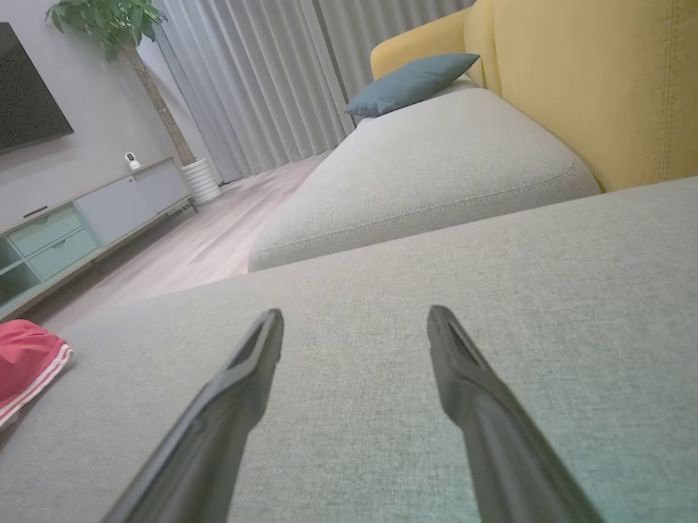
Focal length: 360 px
> Does the blue pillow at (411, 80) appear closer to the camera than the spot at (118, 50) in this picture? (yes/no)
yes
> How far does the yellow backrest at (648, 80) lie from the point of view of this shot? (Unit: meters)
about 0.37 m
> Distance between the spot at (154, 338) and the blue pillow at (411, 80) please
(Unit: meters)
about 1.49 m
